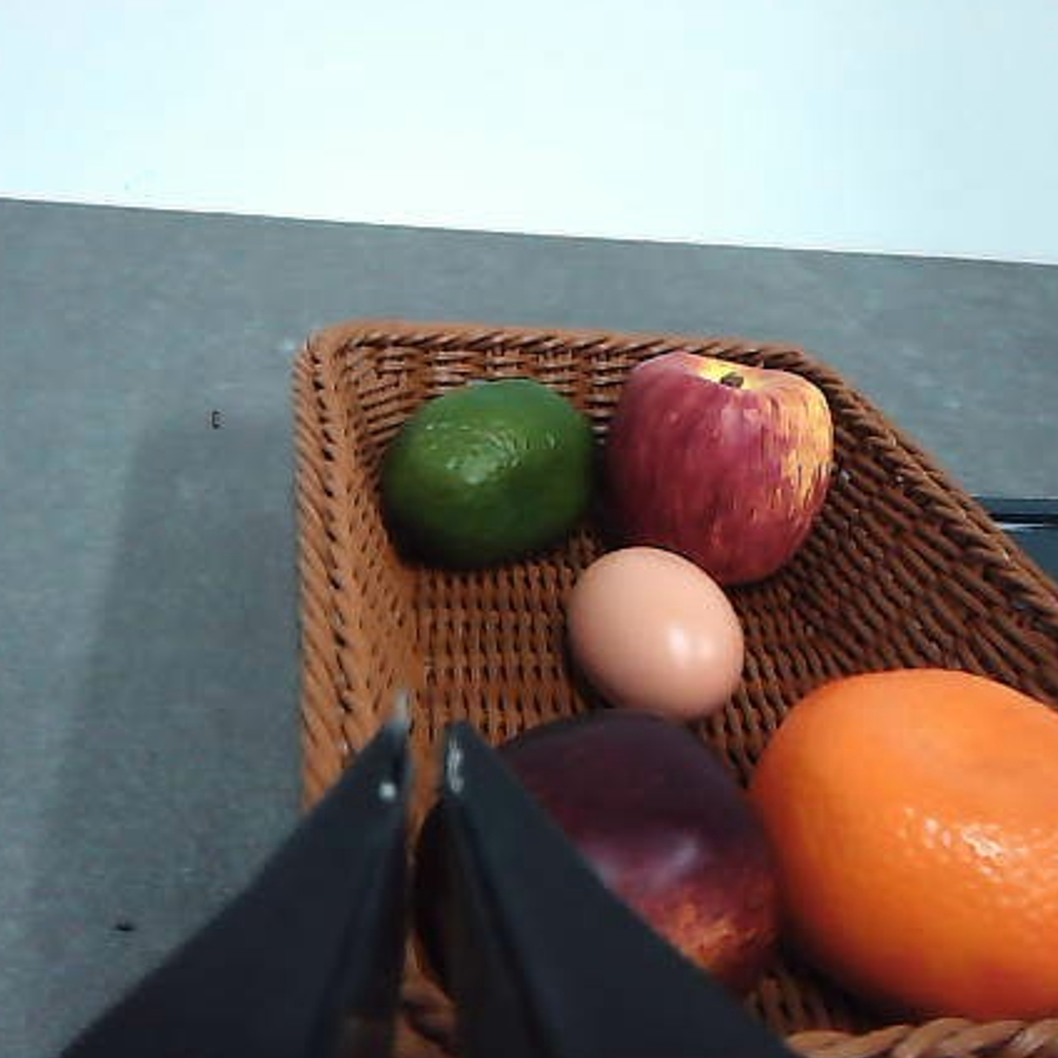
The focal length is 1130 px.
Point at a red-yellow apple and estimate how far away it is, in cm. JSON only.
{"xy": [719, 462], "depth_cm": 34.1}
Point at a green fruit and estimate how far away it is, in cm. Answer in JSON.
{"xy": [487, 467], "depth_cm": 34.3}
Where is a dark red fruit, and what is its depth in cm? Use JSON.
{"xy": [655, 827], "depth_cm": 20.3}
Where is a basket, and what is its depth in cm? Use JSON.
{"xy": [355, 565], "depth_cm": 28.6}
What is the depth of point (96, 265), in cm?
61.8
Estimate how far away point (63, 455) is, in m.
0.436
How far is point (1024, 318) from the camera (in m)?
0.692
